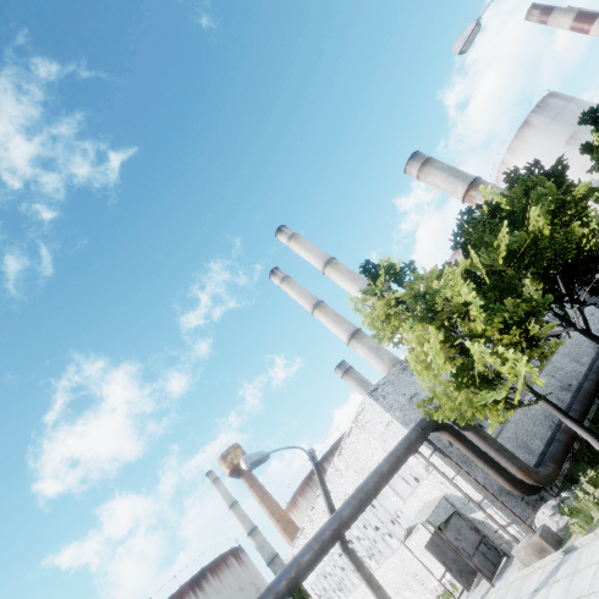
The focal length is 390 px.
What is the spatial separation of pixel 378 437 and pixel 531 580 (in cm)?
754

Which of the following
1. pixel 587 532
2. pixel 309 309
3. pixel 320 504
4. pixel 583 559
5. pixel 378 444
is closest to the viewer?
pixel 583 559

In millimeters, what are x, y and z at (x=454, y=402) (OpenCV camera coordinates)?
(5234, 3455, 13811)

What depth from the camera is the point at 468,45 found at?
11.2m

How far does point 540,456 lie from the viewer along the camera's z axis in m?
17.1

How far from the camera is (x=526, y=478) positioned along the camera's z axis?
15243mm

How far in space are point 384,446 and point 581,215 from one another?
13.0 metres

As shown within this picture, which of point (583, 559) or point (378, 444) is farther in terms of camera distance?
point (378, 444)

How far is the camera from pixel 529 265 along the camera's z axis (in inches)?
601

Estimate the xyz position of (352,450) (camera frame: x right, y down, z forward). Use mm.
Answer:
(2858, 8075, 21797)

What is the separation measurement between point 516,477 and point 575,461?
3.57 meters

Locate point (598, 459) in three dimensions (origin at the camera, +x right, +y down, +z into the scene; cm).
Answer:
(1089, 576, 1529)

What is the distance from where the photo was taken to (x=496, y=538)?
16885 mm

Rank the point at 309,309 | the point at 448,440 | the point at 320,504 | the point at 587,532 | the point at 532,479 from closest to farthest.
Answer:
1. the point at 587,532
2. the point at 532,479
3. the point at 448,440
4. the point at 320,504
5. the point at 309,309

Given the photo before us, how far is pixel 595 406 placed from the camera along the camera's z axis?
69.3ft

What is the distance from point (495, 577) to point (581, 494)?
5.99m

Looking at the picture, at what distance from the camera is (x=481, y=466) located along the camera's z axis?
16.5 metres

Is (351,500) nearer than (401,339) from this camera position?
Yes

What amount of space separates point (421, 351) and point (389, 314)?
68.8 inches

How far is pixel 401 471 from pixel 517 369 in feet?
121

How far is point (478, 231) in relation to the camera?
1697 cm

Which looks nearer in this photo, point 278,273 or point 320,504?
point 320,504

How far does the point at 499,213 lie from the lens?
65.6ft
